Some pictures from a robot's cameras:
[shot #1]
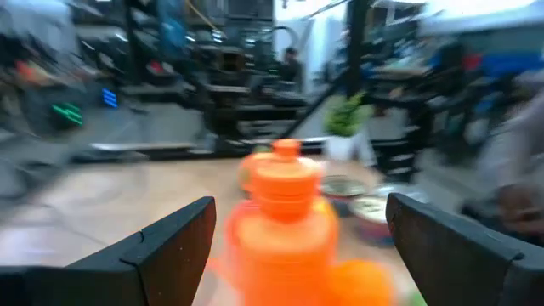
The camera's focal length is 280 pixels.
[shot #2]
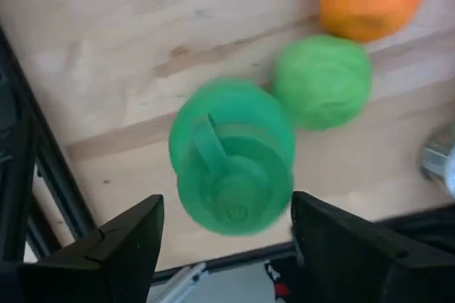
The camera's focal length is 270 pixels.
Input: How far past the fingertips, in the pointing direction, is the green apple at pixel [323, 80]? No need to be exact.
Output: Something like 112 mm.
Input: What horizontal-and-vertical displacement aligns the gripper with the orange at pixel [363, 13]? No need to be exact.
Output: 102 mm to the right and 84 mm up.
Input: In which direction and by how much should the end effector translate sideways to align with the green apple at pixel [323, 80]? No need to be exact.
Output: Estimate: 80 mm to the right.
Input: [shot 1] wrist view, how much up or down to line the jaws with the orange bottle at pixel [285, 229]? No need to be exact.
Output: 55 mm down in the wrist view.
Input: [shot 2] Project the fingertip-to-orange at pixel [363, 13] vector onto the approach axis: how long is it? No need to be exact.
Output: I'd say 113 mm.
